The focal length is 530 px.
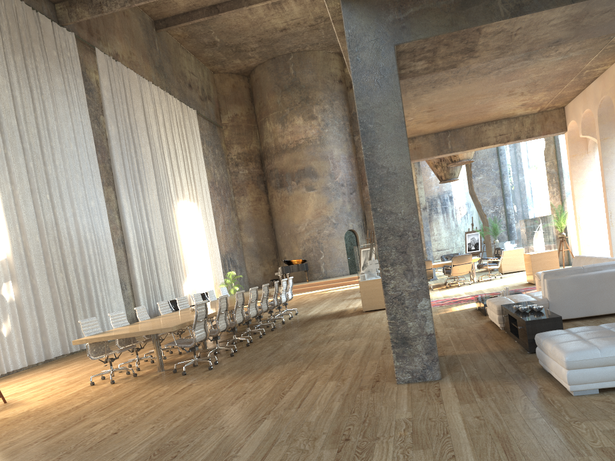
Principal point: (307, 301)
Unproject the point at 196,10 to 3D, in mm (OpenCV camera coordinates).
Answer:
(-4281, -11201, 20282)

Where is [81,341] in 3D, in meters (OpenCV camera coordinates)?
(-3.29, 0.57, 7.67)

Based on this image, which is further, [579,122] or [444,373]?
[579,122]

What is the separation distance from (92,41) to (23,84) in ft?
15.0

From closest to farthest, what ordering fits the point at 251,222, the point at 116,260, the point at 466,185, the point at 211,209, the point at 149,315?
the point at 116,260
the point at 149,315
the point at 211,209
the point at 466,185
the point at 251,222

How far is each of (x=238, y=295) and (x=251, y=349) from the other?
1100mm

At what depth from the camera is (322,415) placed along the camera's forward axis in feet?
15.4

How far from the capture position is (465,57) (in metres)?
5.65

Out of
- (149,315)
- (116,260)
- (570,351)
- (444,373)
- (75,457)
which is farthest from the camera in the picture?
(149,315)

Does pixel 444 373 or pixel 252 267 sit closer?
pixel 444 373

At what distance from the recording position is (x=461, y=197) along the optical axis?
2572 centimetres

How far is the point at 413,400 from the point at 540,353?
1311 millimetres

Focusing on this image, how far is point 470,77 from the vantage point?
8393 millimetres

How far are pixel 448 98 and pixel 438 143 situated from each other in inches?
113

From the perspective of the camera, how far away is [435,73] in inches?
312

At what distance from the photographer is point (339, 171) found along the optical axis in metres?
26.6

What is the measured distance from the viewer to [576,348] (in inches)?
164

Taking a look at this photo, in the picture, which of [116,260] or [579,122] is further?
[116,260]

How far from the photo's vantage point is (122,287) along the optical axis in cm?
1576

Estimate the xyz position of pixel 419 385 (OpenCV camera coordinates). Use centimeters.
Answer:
(110, 82, 516)

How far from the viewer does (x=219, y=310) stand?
28.5ft

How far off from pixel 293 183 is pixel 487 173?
11.0 metres

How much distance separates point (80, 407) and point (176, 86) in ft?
61.1
